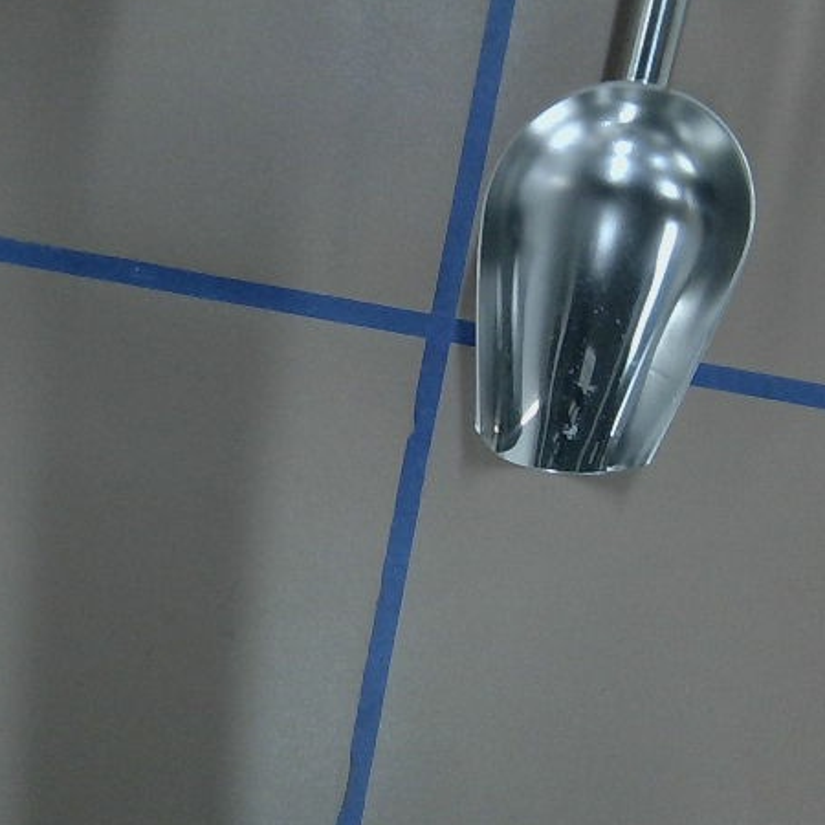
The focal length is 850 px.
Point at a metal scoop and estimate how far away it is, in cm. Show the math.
Location: (611, 277)
Endpoints: (495, 172), (740, 267)
Apparent size = sqrt((740 - 495)**2 + (267 - 172)**2) = 263 px
Physical size ~ 9.3 cm
Distance = focal length * physical size / apparent size = 850 * 9.3 / 263 = 30.1 cm
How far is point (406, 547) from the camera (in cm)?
34.2
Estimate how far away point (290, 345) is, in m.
0.337
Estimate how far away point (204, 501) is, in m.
0.339
